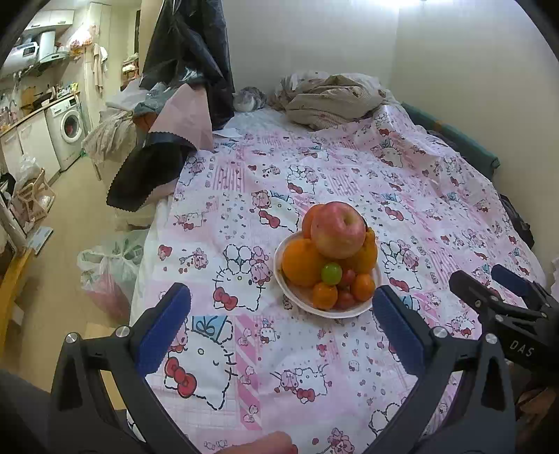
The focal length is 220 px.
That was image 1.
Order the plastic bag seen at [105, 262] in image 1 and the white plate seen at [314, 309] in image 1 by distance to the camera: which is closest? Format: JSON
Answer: {"result": "white plate"}
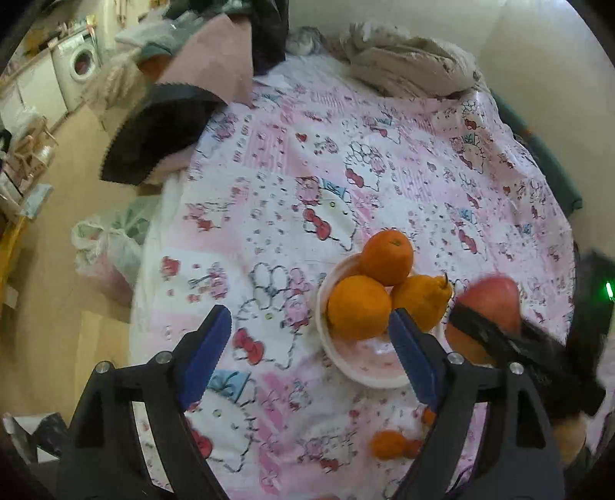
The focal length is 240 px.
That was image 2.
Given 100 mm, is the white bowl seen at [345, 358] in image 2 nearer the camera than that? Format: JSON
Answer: {"result": false}
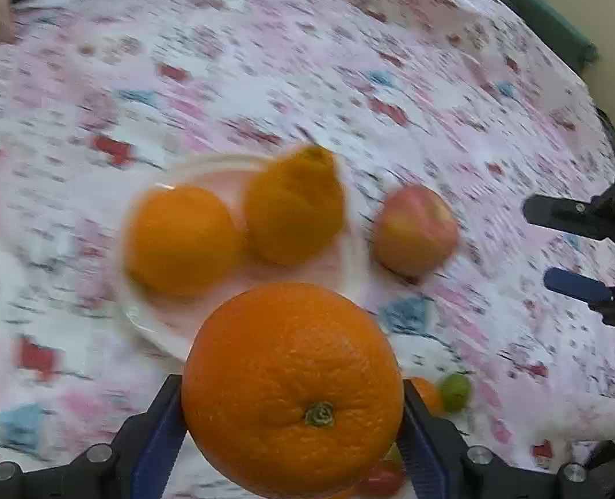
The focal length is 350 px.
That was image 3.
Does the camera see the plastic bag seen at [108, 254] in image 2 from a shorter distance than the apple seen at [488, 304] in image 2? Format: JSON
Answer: {"result": false}
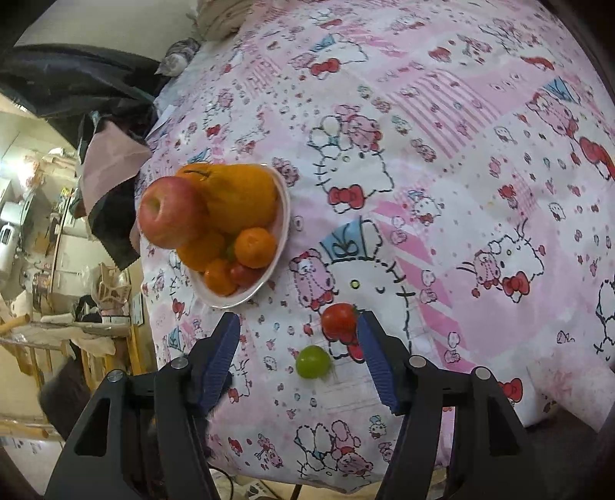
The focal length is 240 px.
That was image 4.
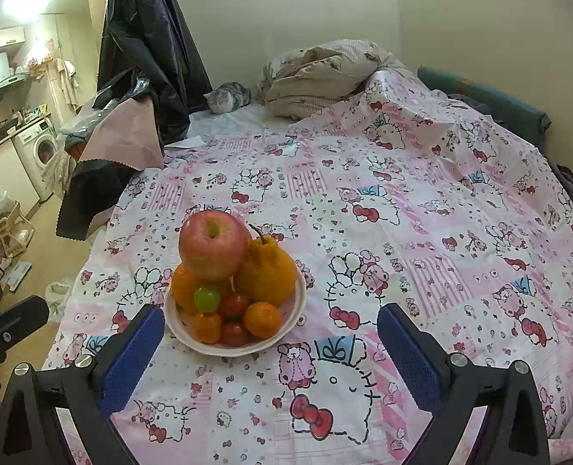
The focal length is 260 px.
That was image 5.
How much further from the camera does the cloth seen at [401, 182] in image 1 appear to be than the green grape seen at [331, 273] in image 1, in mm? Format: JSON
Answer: {"result_mm": 366}
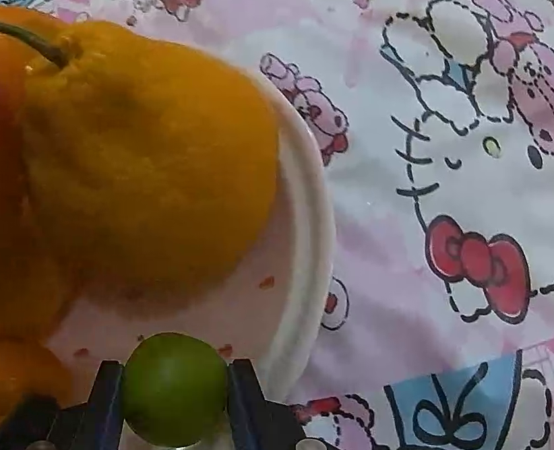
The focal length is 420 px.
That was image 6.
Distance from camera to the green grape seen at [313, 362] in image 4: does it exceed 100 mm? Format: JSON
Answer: {"result": true}
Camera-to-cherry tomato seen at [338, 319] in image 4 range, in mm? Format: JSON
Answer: {"result_mm": 200}
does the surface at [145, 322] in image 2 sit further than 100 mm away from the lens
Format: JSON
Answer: {"result": true}
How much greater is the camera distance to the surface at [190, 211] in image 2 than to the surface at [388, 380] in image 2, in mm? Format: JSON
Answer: {"result_mm": 74}
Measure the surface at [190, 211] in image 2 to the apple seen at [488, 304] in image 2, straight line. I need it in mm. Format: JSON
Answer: {"result_mm": 385}
